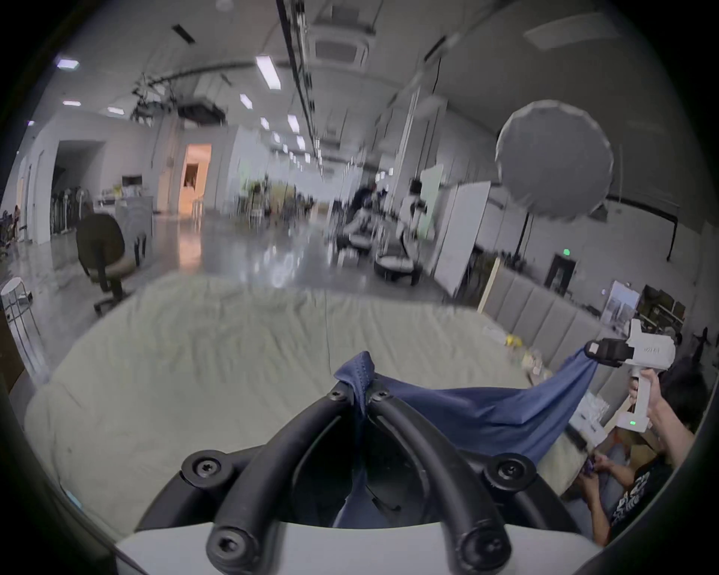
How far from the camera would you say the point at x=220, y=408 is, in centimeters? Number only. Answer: 37.2
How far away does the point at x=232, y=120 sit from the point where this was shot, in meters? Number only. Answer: 4.868
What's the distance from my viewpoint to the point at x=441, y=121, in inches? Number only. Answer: 197.9
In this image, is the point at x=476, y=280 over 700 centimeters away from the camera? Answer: No.
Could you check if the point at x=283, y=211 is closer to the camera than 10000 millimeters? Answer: Yes.
